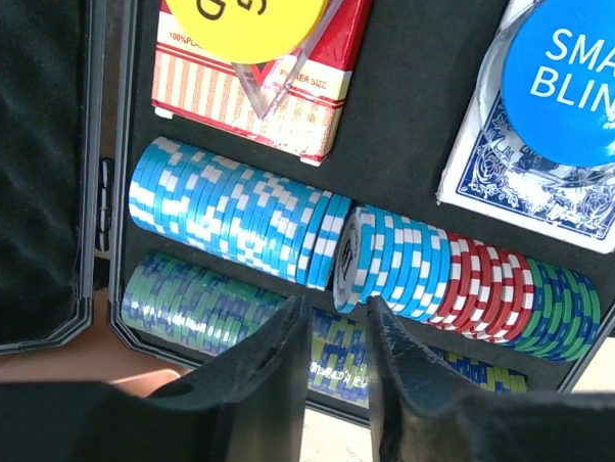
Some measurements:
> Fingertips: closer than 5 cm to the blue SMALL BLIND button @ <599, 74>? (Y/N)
N
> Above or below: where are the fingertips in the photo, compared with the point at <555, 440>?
Above
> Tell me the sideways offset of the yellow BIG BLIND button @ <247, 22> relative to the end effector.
Left by 2.4 cm
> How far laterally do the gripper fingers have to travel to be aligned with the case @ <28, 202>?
Left by 13.2 cm
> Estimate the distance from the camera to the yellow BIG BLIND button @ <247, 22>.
Around 12.4 cm
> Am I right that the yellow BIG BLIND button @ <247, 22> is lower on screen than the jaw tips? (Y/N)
N
